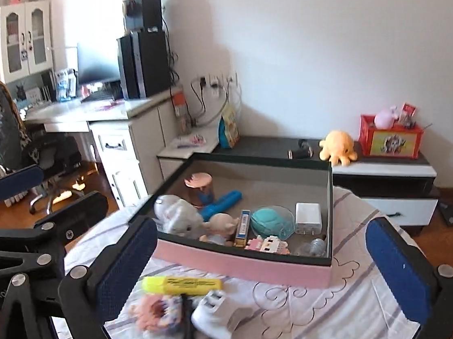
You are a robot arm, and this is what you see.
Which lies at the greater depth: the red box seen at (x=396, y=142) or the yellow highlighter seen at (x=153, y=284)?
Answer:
The red box.
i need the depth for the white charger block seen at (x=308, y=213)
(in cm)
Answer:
Estimated at 37.3 cm.
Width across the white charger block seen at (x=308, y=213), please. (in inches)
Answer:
Probably around 1.6 in.
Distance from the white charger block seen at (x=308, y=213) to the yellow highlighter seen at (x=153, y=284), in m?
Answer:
I get 0.249 m.
